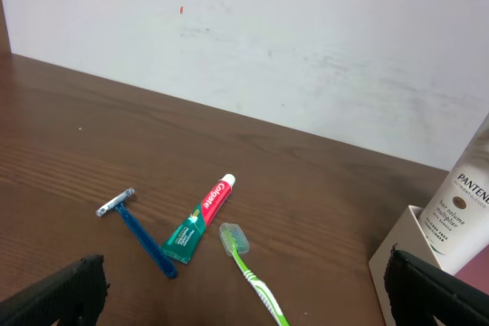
Does nudging the green toothbrush located at (x=261, y=289) toward the right edge of the picture mean closing in on the blue razor located at (x=138, y=233) sideways?
=> no
Were the blue razor located at (x=138, y=233) swapped with the green toothbrush located at (x=261, y=289), would the blue razor located at (x=138, y=233) move toward the left side of the frame?
=> no
On which side of the red-and-green toothpaste tube located at (x=200, y=220), right or left as the camera sees it, should a brace go so it doesn't tip when the gripper pulls it sideways?
=> right
